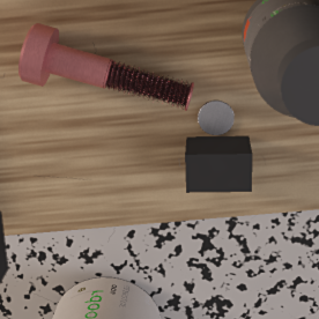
distance camera to pixel (229, 243) (centimeters)	35.9
line length the block at (218, 164) to pixel (243, 108) (centimeters)	3.7
larger camera distance the bottle at (303, 57) or pixel (13, 163)	pixel (13, 163)
camera-to-coin at (215, 117) distance (centimeters)	32.7
the block at (218, 164) distance from lens (centimeters)	31.1
measured depth of the bolt at (91, 69) (centimeters)	30.1
pixel (268, 5) / the bottle at (303, 57) distance (centimeters)	7.2
pixel (298, 164) distance from lens (centimeters)	33.6
